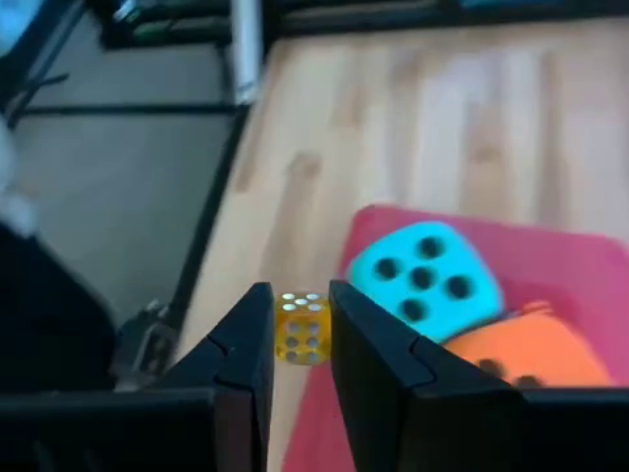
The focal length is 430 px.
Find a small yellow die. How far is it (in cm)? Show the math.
Pixel: (300, 333)
Edge pixels: (302, 294), (302, 365)
Apparent size = 365 − 294 = 71 px
Real size ≈ 1.6 cm
Depth = focal length × real size / apparent size = 430 × 1.6 / 71 = 9.7 cm
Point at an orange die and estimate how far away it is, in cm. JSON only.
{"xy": [522, 353], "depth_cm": 24.6}
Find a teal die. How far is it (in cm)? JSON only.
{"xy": [425, 273], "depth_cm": 28.6}
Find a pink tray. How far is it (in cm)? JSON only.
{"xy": [598, 268], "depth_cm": 33.2}
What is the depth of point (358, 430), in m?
0.080
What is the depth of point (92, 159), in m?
1.772
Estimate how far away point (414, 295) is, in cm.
27.9
